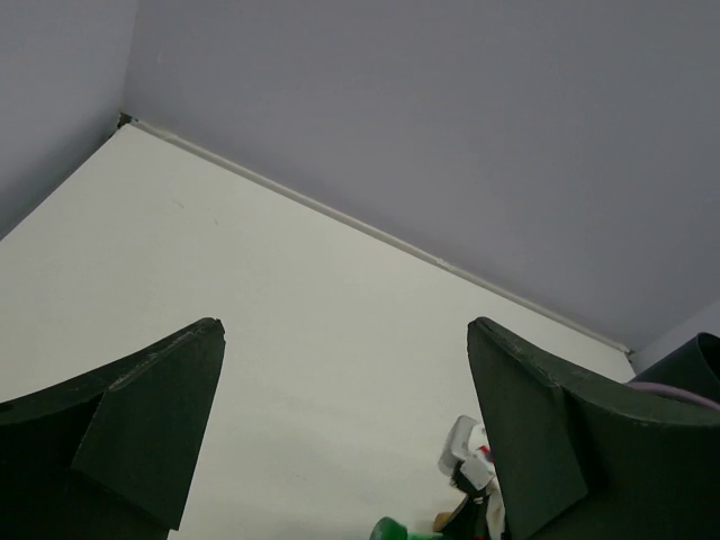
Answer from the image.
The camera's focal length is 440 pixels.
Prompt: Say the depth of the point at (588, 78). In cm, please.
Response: ~63.4 centimeters.

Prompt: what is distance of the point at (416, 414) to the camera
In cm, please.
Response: ~56.2 centimeters.

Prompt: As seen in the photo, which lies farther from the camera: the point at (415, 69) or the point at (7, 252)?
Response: The point at (415, 69).

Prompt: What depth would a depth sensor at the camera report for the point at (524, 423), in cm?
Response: ~10.1 centimeters.

